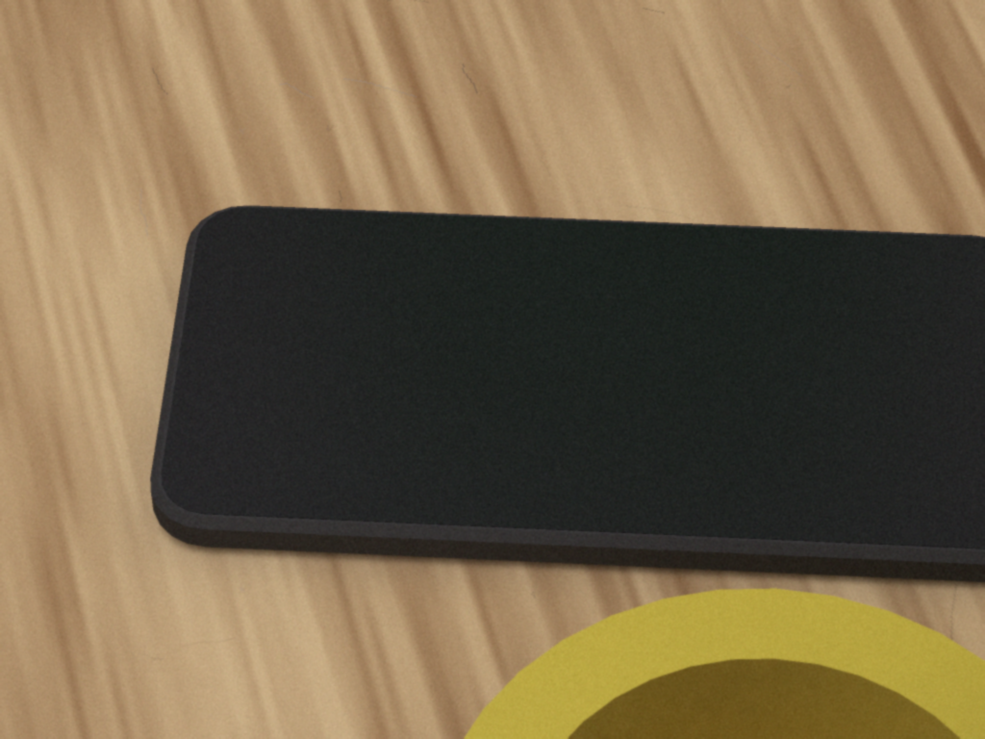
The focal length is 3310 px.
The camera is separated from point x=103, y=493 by 56.3 cm.
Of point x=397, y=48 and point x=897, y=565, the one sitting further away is point x=397, y=48.
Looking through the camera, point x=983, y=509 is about 55.1 cm away.
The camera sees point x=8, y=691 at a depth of 53.8 cm.
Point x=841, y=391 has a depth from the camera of 56.7 cm.
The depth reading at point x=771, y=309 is 57.8 cm.
